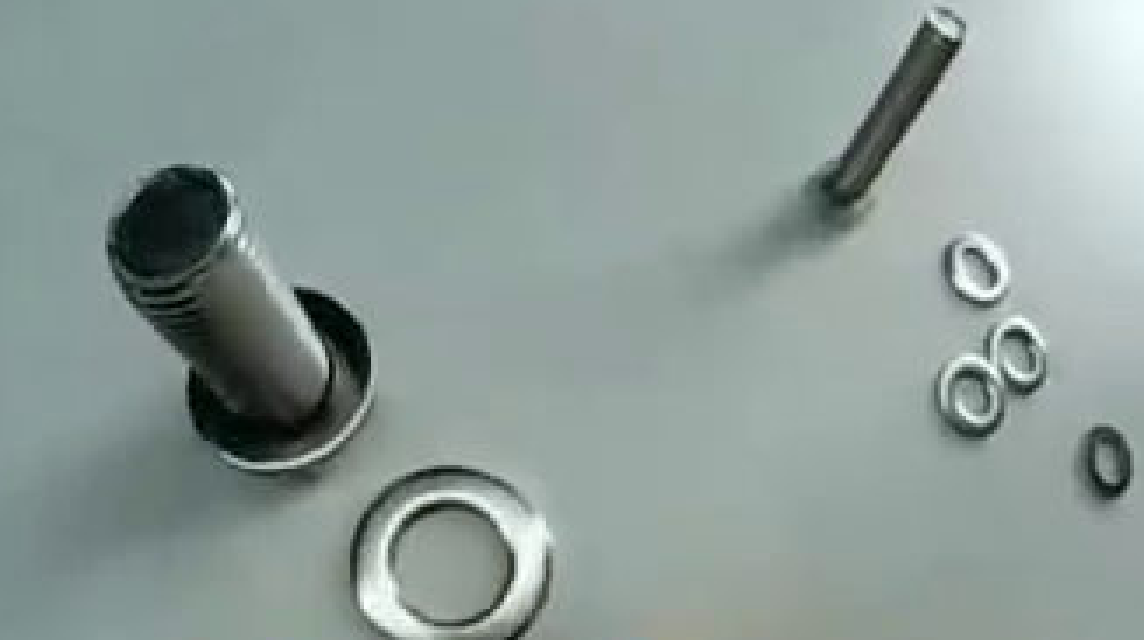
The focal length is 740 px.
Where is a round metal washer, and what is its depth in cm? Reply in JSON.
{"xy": [439, 487], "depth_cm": 13.6}
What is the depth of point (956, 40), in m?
0.103
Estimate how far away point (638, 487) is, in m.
0.136
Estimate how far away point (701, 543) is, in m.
0.131
